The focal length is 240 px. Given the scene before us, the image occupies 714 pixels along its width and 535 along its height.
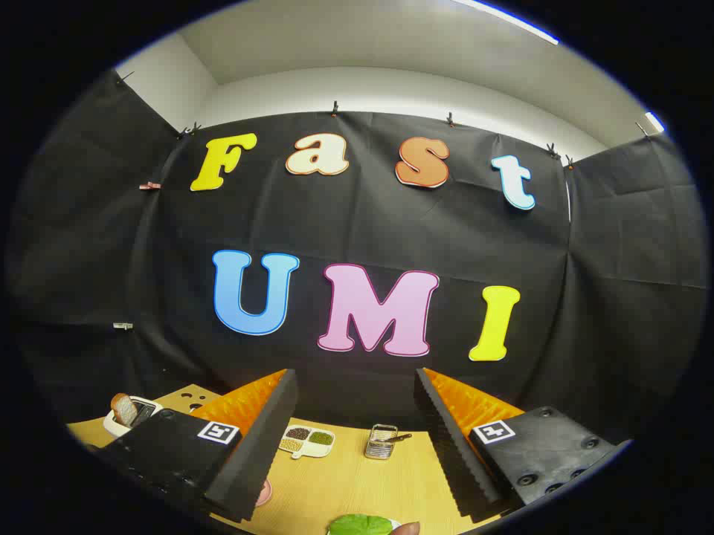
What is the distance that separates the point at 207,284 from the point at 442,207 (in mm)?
872

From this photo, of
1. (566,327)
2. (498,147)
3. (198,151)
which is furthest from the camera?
(198,151)

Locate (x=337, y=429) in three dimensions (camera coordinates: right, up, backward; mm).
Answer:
(-68, -599, -618)

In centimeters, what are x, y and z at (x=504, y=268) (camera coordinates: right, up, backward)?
(49.1, 0.1, -70.8)

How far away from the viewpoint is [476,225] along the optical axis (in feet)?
2.393

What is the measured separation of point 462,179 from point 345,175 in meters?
0.413

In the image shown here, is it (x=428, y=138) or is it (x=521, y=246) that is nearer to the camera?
(x=521, y=246)

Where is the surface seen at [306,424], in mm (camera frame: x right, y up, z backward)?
(-174, -594, -635)

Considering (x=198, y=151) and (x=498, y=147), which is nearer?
(x=498, y=147)

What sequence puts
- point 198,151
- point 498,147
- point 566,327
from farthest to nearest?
point 198,151 > point 498,147 > point 566,327

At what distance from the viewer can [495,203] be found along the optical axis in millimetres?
734

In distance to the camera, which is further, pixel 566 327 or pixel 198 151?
pixel 198 151

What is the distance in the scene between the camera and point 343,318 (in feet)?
2.334

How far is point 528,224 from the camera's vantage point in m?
0.717

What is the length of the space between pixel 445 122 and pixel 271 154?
0.718 m

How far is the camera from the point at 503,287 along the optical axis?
2.302 feet

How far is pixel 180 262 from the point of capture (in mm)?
784

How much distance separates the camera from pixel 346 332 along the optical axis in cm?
70.7

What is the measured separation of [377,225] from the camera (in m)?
0.749

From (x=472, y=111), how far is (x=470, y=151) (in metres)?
0.365

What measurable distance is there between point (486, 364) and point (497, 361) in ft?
0.150

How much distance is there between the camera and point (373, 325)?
0.705 metres

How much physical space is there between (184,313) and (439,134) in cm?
128.4
